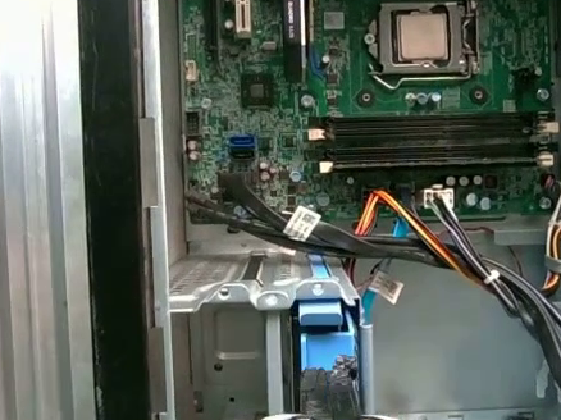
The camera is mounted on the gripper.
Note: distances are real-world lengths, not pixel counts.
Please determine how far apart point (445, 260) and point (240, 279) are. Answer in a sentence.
The distance from point (445, 260) to point (240, 279) is 12.1 centimeters.

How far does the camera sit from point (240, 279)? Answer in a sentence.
Seen from the camera, point (240, 279) lies at a depth of 23.3 centimeters.

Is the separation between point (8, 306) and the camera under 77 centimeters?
yep

